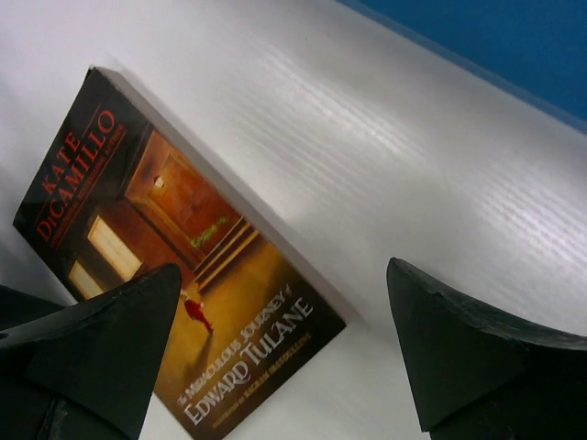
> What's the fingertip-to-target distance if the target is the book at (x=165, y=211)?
3.5 in
